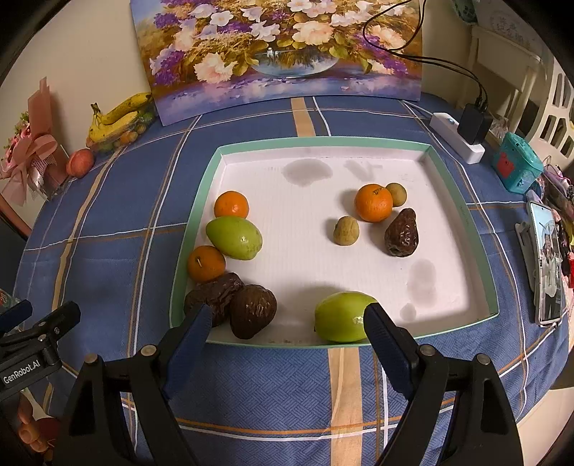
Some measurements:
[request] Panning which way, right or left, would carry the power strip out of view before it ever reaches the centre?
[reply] Left
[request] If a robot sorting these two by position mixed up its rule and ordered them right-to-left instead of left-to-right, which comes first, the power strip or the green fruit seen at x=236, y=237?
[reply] The power strip
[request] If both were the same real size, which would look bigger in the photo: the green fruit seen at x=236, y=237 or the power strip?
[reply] The green fruit
